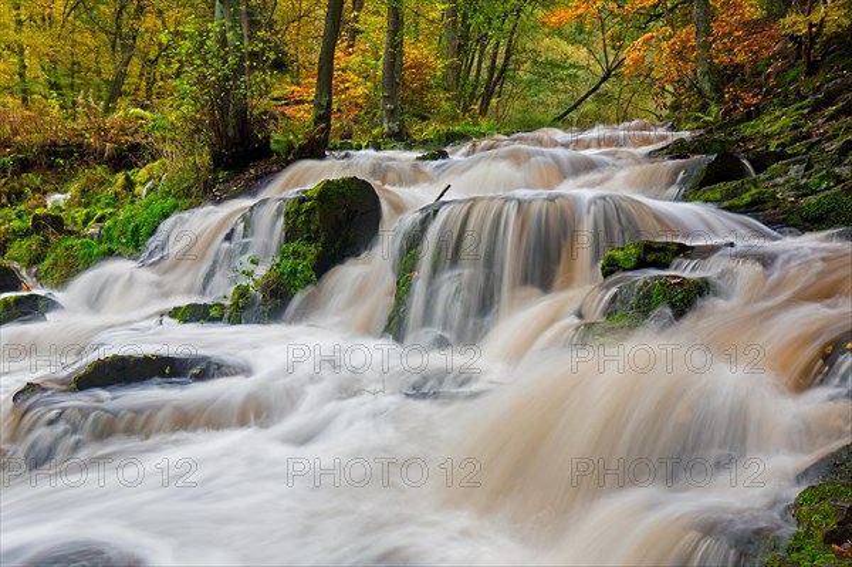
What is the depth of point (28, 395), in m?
4.559
